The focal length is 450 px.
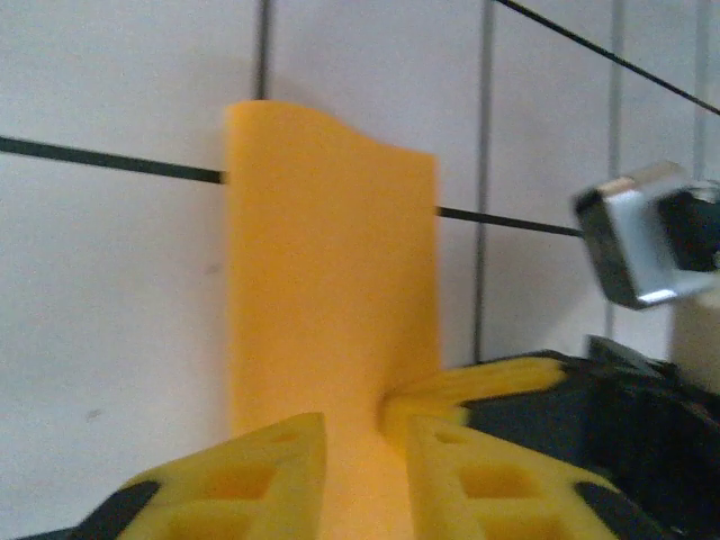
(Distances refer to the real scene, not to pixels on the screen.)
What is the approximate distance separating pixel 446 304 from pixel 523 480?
118mm

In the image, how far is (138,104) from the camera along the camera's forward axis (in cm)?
12.5

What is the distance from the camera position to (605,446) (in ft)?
0.43

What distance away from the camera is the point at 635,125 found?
0.837 ft

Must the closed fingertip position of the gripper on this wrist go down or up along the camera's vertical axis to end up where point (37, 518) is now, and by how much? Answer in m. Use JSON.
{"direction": "down", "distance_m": 0.029}

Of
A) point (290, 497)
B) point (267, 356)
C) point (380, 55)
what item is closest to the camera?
point (290, 497)

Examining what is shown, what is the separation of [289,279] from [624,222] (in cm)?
10.3

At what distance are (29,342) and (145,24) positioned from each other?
93mm

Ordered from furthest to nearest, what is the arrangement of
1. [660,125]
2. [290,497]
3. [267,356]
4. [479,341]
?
[660,125], [479,341], [267,356], [290,497]

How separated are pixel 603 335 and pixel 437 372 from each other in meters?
0.12

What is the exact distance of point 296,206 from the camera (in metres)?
0.15

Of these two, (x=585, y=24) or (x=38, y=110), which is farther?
(x=585, y=24)

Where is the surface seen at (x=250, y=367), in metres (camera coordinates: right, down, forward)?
(-0.034, 0.030, 0.141)

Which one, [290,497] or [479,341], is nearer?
[290,497]

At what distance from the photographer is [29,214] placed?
112 millimetres

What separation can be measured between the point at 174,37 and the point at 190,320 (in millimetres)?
83

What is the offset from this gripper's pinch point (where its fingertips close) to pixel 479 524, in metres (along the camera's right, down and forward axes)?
(0.014, -0.001, -0.036)

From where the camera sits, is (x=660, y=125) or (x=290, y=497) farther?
(x=660, y=125)

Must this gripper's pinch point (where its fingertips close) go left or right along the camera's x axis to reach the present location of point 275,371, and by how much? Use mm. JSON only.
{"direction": "left", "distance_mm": 28}

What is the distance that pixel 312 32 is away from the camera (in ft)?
0.50

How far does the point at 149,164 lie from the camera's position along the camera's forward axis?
0.414ft

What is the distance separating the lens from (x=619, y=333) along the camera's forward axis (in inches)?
9.70

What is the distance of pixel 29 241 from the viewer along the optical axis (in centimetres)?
11.2

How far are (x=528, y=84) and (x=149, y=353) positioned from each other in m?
0.20

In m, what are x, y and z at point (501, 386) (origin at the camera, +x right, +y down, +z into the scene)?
(0.047, 0.038, 0.147)

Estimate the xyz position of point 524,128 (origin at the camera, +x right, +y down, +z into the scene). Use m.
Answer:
(0.078, -0.067, 0.207)

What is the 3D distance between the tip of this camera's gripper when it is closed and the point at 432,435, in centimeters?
1.9
